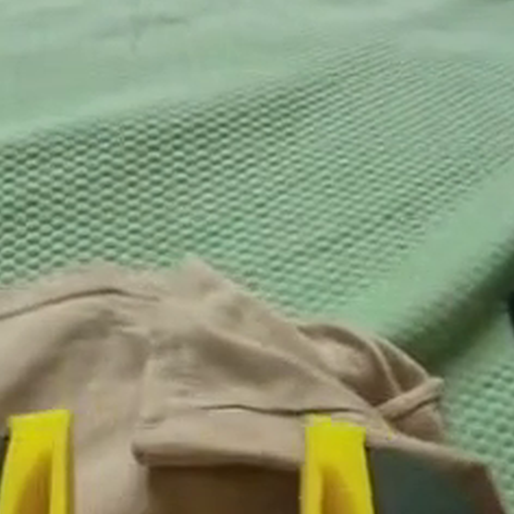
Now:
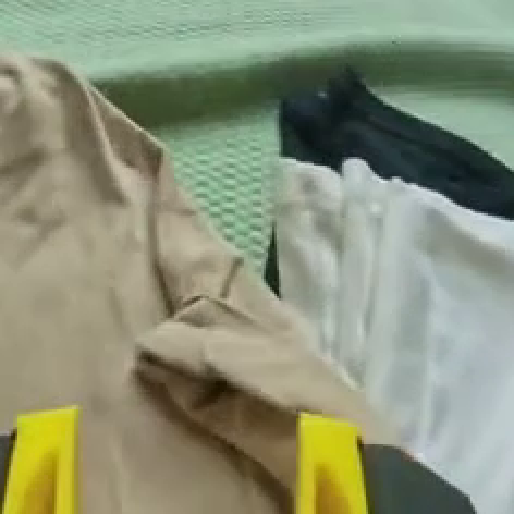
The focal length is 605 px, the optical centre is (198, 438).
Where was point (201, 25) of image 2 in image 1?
[383, 213]
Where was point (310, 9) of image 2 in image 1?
[463, 147]
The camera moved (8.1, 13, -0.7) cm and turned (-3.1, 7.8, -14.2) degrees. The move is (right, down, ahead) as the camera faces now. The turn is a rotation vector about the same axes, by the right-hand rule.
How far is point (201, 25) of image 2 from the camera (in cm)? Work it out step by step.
Same point in image 1: (383, 213)
Lens distortion: too large to triangulate
Depth by eye ~ 30.6 cm
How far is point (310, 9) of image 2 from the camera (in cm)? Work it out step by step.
Same point in image 1: (463, 147)
Lens distortion: too large to triangulate
Depth by eye ~ 34.1 cm
